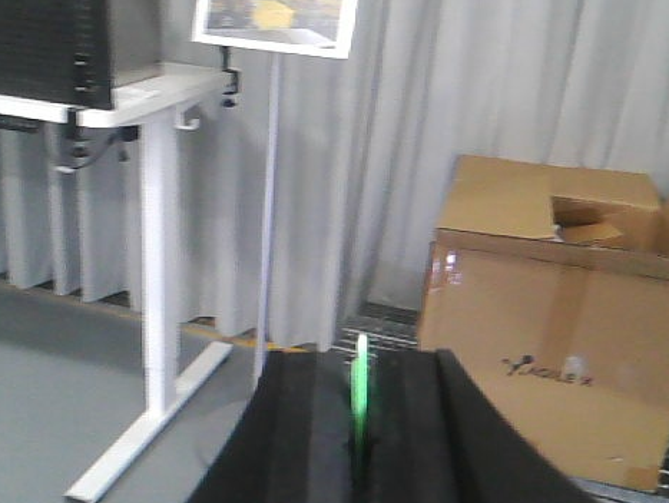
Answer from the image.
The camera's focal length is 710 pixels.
The image puts the spot at <334, 108> at a depth of six feet.
The distance between the camera and the spot at <112, 429> comes out to six feet.
Out of the spot at <373, 430> and the spot at <360, 19>, closest to the camera is the spot at <373, 430>.
The distance from the spot at <373, 430> to the spot at <287, 139> is six feet.
The range from the camera to the spot at <287, 139> is six feet.
